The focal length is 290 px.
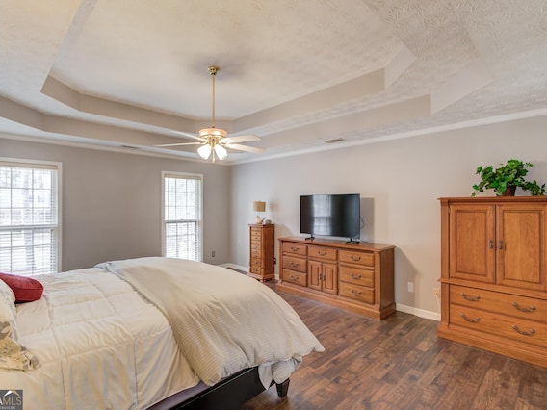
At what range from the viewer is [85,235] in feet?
14.8

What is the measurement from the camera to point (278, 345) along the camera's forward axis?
6.65 ft

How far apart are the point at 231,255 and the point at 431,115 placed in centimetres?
480

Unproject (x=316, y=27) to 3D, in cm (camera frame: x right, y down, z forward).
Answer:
(33, -135, 218)

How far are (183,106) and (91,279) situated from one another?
2.45 meters

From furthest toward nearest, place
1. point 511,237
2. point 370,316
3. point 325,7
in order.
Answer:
point 370,316 > point 511,237 > point 325,7

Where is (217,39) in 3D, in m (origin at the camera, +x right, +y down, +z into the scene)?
(-0.47, -1.37, 2.36)

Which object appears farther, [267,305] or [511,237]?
[511,237]

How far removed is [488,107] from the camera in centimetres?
292

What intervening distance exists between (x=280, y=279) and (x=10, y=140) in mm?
4466

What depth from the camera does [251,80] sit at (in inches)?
122

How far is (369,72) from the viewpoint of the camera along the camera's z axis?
2916 millimetres

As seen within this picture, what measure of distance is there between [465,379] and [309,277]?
234 centimetres

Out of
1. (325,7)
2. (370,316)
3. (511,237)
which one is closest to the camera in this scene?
(325,7)

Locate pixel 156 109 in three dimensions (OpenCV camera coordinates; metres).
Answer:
(-1.65, -1.35, 4.01)

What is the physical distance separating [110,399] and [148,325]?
0.38 meters

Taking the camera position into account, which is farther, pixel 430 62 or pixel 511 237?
pixel 511 237

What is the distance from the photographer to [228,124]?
4.57 metres

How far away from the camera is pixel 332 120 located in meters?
3.98

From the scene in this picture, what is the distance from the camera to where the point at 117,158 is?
4831 millimetres

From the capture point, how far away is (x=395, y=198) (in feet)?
13.3

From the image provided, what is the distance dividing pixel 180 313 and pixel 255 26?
7.02ft

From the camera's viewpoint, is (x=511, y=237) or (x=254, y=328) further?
(x=511, y=237)
